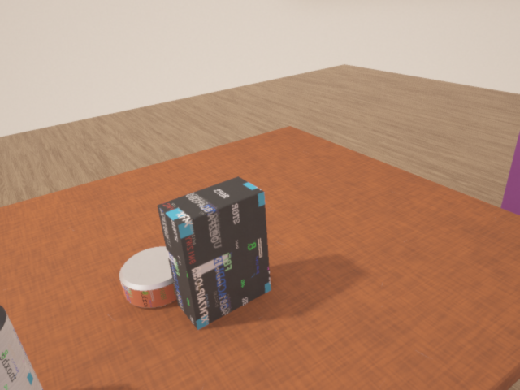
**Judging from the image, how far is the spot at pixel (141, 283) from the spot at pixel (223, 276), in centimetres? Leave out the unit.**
10.3

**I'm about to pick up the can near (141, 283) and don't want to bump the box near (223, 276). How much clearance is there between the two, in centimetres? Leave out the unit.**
0.5

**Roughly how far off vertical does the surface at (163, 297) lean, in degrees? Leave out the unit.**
0

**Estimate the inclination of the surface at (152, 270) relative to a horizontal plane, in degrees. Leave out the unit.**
0

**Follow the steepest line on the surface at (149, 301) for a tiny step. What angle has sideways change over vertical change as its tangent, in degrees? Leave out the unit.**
0

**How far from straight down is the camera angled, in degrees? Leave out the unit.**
62

